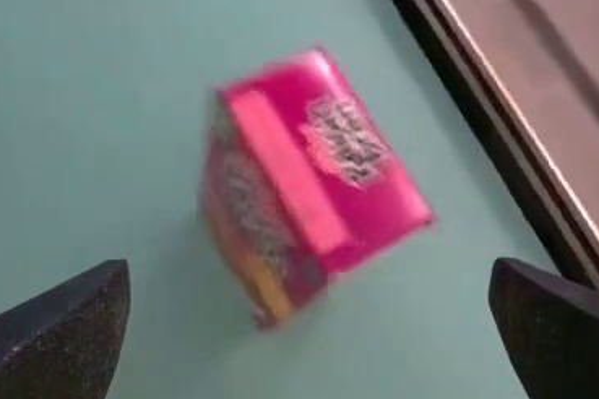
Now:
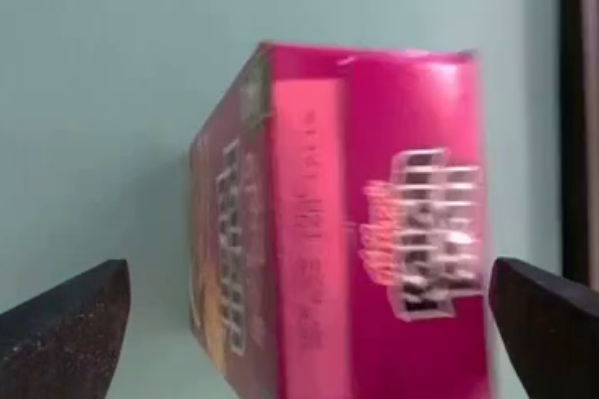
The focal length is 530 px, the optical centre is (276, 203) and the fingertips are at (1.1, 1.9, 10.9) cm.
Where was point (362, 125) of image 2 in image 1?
[285, 103]
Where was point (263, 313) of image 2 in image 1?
[283, 225]
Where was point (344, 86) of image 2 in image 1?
[267, 93]
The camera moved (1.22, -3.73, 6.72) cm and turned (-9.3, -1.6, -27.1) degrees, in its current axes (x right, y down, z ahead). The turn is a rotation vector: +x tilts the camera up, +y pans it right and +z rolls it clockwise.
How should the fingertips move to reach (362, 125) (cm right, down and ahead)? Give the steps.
Match in image 1: (285, 103)
Lens distortion: small
Without the rotation = (285, 103) rotated by (9.3, 1.6, 27.1) degrees = (367, 33)
Disparity in y = 33 - 125 = -92 px
Pixels from centre = 33 - 203 = -170 px
Depth = (focal length * move down - pixels from centre * move ahead) / disparity = (530 * (-3.73) - (-170) * 6.72) / (-92) = (-1976.9 - (-1142.4)) / (-92) = -834.5 / (-92) = 9.1 cm
Right of the camera = (x - centre x) * depth / focal length = (362 - 276) * 9.1 / 530 = 1.5 cm
Down from the camera = (y - centre y) * depth / focal length = (125 - 203) * 9.1 / 530 = -1.3 cm
Offset = (right, down, depth) - fingertips = (1.5, -1.3, 9.1) - (1.1, 1.9, 10.9) = (0.4, -3.2, -1.8) cm
If I closed now, would that point be between the fingertips? no
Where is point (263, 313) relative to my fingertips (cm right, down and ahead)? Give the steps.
Match in image 1: (283, 225)
Lens distortion: small
Without the rotation = (283, 225) rotated by (9.3, 1.6, 27.1) degrees = (307, 146)
Disparity in y = 146 - 313 = -167 px
Pixels from centre = 146 - 203 = -57 px
Depth = (focal length * move down - pixels from centre * move ahead) / disparity = (530 * (-3.73) - (-57) * 6.72) / (-167) = (-1976.9 - (-383.04)) / (-167) = -1593.86 / (-167) = 9.5 cm
Right of the camera = (x - centre x) * depth / focal length = (263 - 276) * 9.5 / 530 = -0.2 cm
Down from the camera = (y - centre y) * depth / focal length = (313 - 203) * 9.5 / 530 = 2.0 cm
Offset = (right, down, depth) - fingertips = (-0.2, 2.0, 9.5) - (1.1, 1.9, 10.9) = (-1.3, 0.1, -1.4) cm
If I closed now, would that point be between the fingertips? yes
